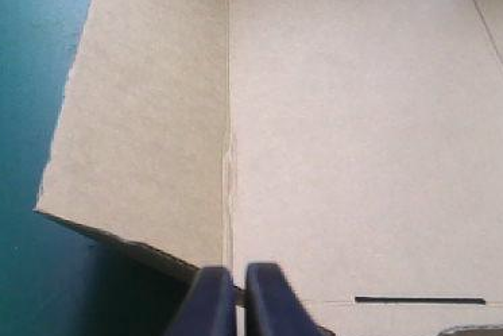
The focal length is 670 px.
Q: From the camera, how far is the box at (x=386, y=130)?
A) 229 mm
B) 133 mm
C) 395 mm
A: C
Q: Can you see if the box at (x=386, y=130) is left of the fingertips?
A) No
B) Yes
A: A
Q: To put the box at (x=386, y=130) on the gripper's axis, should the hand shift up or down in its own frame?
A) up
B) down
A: B
